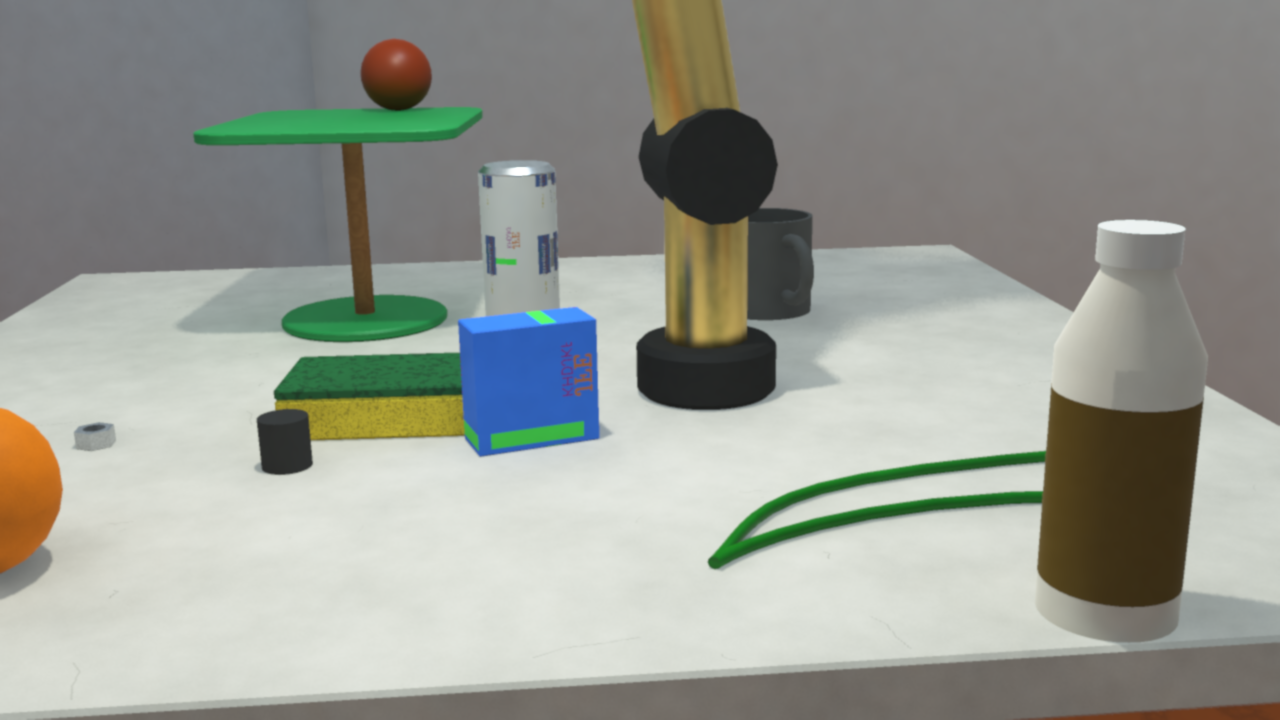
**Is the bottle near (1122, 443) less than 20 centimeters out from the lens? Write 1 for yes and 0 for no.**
0

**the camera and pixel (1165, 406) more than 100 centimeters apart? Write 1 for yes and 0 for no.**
0

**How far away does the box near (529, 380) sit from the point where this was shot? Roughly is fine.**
69 centimeters

